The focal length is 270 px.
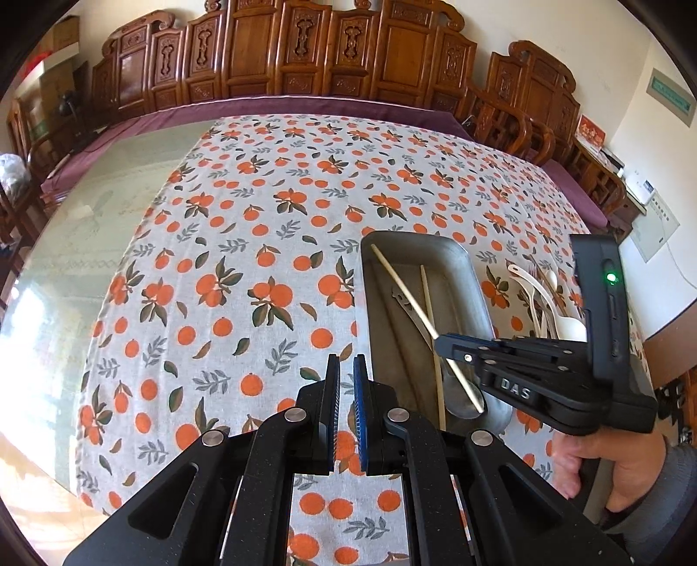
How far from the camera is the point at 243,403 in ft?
0.70

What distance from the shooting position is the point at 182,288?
0.26 metres

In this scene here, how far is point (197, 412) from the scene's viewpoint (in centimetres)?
19.9

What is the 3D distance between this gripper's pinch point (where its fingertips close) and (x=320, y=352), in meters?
0.12

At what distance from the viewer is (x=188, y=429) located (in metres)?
0.19

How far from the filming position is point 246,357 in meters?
0.23

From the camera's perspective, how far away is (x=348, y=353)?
25.2 cm

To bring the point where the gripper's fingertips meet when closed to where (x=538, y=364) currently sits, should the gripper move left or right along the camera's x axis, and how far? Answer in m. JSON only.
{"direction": "right", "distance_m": 0.113}

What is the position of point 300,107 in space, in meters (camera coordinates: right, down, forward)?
(-0.184, -0.735, 0.844)

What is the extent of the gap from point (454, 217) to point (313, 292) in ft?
0.85

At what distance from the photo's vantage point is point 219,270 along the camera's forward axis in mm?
281

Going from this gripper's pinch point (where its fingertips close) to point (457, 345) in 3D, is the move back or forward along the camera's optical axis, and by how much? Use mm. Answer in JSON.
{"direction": "forward", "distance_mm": 69}

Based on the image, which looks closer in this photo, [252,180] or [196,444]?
[196,444]

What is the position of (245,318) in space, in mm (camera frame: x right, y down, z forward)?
(-104, 23, 256)

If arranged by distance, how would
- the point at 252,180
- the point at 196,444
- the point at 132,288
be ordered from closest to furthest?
the point at 196,444 → the point at 132,288 → the point at 252,180

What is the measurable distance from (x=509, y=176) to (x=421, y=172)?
0.947 feet

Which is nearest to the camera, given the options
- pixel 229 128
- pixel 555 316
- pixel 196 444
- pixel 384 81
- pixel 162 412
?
pixel 196 444

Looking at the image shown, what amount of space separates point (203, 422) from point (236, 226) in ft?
0.79

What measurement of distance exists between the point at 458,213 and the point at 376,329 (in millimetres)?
259

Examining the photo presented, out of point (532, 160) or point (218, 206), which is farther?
point (532, 160)

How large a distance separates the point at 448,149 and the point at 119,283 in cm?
69.0

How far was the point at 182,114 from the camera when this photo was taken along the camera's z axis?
79.7 centimetres

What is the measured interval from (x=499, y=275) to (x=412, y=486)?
0.35 meters

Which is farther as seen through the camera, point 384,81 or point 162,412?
point 384,81

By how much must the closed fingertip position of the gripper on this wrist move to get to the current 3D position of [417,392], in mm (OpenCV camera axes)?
(66, 57, 107)

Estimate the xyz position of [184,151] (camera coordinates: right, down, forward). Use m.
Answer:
(-0.339, -0.299, 0.419)

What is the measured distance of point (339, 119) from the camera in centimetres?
54.7
